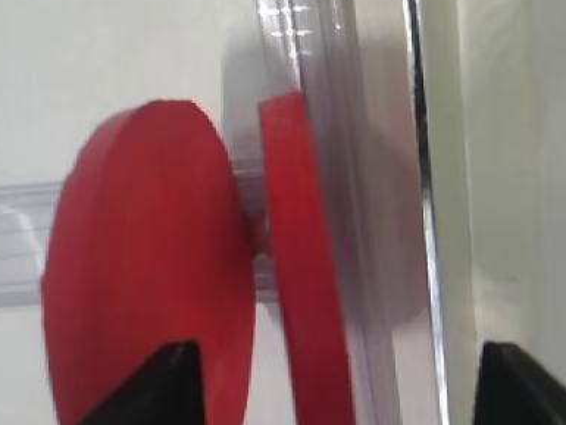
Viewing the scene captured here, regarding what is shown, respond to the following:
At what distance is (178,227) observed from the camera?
0.14 m

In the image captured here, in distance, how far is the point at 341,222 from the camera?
181 millimetres

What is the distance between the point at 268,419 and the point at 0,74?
0.12 meters

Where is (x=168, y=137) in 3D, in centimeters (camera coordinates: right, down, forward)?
(-2.1, -1.4, 13.7)

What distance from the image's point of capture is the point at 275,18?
0.17 meters

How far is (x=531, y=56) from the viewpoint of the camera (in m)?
0.16

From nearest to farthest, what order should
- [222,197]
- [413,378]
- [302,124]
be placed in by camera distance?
1. [302,124]
2. [222,197]
3. [413,378]

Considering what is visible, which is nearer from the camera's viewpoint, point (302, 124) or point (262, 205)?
point (302, 124)

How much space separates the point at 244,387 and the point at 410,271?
0.05 metres

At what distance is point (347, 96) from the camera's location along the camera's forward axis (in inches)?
6.66

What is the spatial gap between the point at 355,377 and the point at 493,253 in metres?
0.05

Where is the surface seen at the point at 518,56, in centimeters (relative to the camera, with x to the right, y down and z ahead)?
(5.3, -3.5, 15.9)

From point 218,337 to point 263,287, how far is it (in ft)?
0.14

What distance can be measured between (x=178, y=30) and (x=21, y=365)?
0.11m

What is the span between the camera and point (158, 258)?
0.13 m

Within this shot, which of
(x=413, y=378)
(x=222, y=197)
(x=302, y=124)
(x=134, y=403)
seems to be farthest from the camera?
(x=413, y=378)

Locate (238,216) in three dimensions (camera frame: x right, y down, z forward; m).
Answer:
(-0.011, 0.001, 0.177)

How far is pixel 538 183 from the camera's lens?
17.0 cm

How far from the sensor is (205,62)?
17.5 cm

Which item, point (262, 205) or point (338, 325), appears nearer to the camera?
point (338, 325)

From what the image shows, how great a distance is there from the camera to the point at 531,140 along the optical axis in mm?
166

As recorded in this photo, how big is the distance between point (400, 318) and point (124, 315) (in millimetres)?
93

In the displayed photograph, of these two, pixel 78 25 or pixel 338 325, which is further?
pixel 78 25
